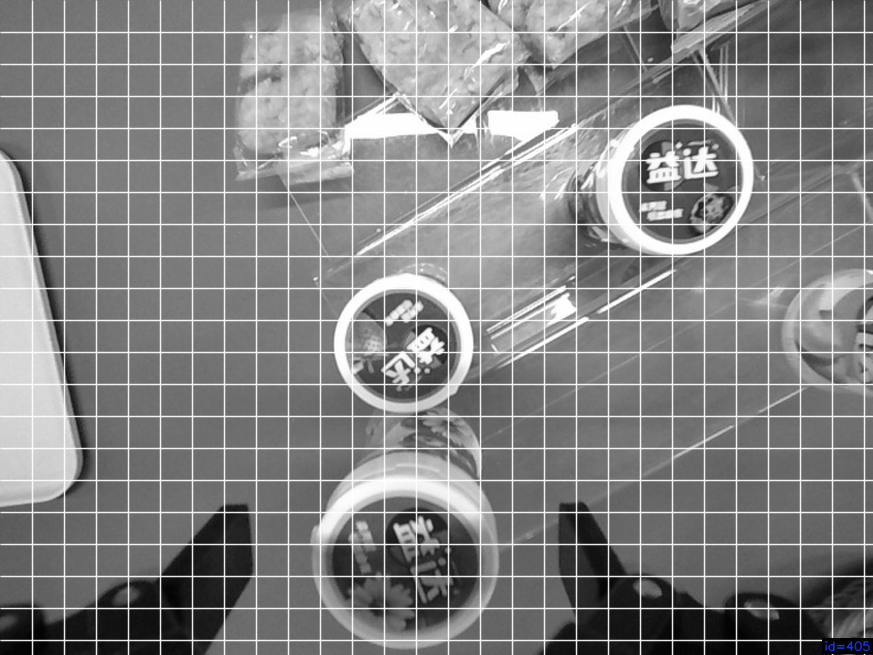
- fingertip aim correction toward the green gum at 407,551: 0.0 inches left / 0.3 inches down.
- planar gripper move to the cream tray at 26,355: 11.7 inches left / 0.2 inches up.
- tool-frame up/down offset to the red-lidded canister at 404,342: 1.6 inches up.
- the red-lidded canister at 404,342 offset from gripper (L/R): 0.2 inches left.
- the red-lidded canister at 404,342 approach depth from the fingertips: 2.1 inches.
